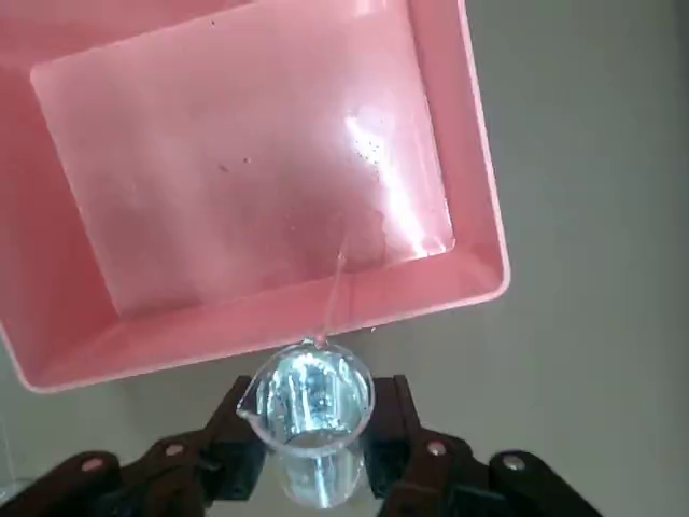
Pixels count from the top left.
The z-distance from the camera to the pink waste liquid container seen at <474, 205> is 10.7 inches.
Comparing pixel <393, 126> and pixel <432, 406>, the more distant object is pixel <432, 406>.
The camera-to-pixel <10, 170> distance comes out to 11.5 inches.
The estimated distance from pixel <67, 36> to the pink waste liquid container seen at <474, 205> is 12.2 inches.
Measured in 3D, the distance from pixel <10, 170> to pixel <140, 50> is 5.1 inches.
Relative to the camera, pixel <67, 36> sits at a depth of 11.6 inches.
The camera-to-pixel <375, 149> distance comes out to 13.0 inches.
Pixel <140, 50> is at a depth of 12.5 inches.
